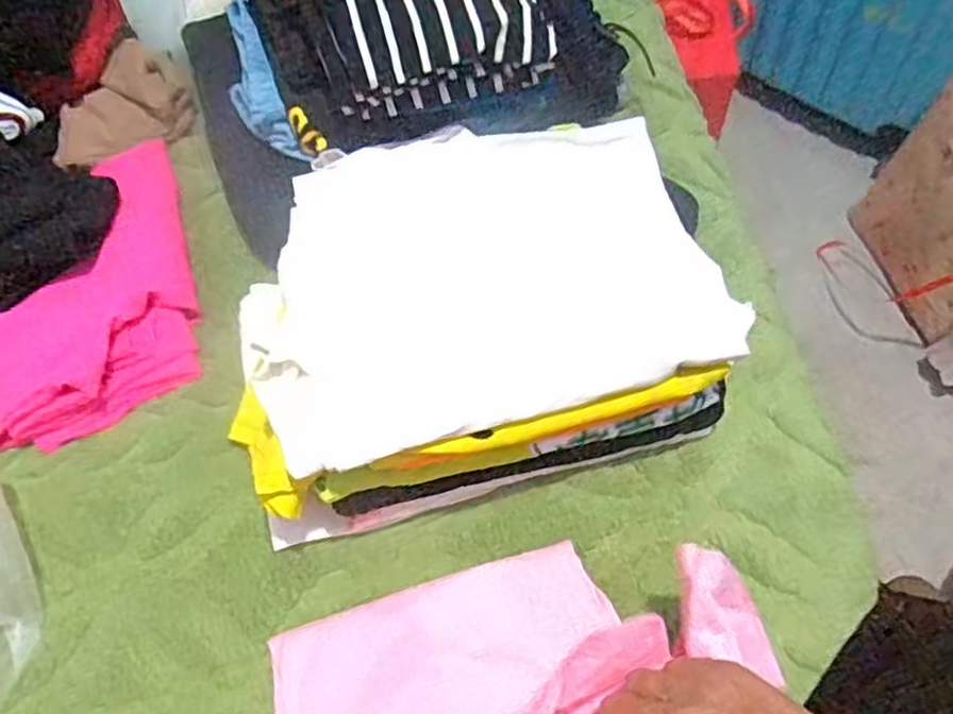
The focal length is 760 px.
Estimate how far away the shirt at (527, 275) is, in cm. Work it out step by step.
Opposite edges: (245, 381), (706, 252)
Actual size ≈ 30.1 cm
Apparent size = √((706 - 245)² + (381 - 252)²) = 479 px
Distance = focal length · actual size / apparent size = 760 · 30.1 / 479 = 47.8 cm
